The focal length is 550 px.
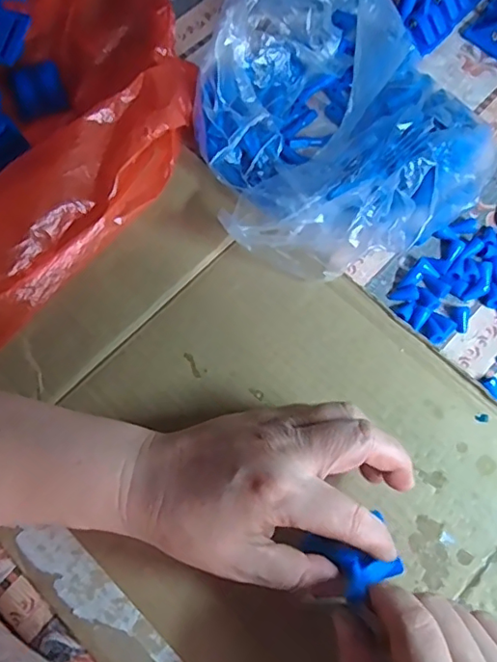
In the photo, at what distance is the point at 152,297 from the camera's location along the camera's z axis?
0.344 metres

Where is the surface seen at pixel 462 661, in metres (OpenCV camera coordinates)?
(0.084, 0.130, 0.210)

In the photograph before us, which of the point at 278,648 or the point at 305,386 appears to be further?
the point at 305,386

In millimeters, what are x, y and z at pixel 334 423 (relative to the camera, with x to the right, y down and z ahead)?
(40, 43, 256)

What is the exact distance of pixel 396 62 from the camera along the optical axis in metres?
0.371

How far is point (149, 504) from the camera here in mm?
251

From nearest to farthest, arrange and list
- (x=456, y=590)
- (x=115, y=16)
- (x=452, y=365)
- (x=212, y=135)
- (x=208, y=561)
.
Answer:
(x=208, y=561)
(x=456, y=590)
(x=452, y=365)
(x=212, y=135)
(x=115, y=16)

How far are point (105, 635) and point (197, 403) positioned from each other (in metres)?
0.130

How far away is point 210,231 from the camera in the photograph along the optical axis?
361mm

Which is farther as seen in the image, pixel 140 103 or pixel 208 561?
pixel 140 103

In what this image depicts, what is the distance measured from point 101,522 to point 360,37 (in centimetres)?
30.9

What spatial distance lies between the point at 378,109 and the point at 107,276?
0.217 meters

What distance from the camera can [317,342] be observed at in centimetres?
33.4

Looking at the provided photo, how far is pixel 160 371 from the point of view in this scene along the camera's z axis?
32.7 centimetres

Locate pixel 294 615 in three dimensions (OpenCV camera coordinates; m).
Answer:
(0.024, 0.146, 0.276)

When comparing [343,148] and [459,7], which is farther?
[459,7]

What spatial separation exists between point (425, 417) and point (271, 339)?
0.330 feet

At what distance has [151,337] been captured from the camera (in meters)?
0.336

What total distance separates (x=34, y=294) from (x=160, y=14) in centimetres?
22.6

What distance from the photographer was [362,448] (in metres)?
0.246

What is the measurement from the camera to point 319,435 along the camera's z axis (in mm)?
248

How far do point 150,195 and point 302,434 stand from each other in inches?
7.48

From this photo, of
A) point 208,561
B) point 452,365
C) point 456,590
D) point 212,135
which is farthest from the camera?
point 212,135
